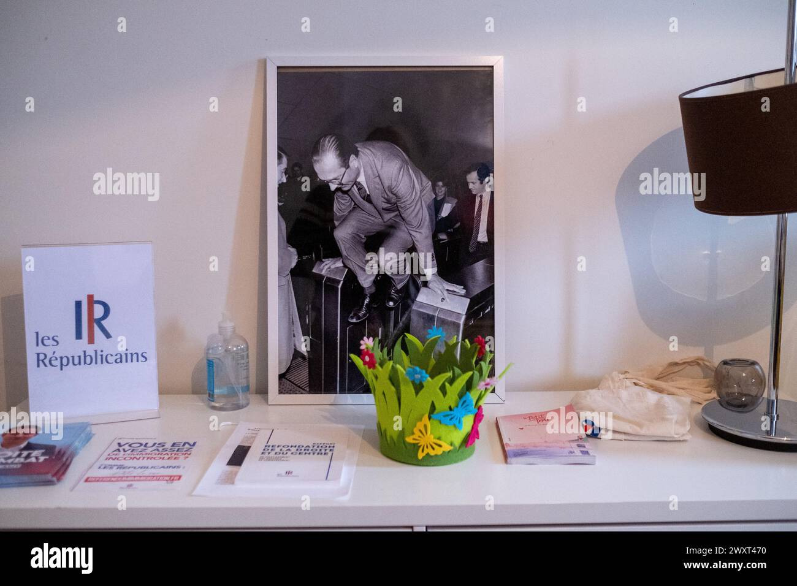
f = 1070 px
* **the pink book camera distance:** 1.74 m.
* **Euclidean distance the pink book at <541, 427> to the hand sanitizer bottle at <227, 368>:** 0.55 m.
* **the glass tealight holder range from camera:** 1.78 m.
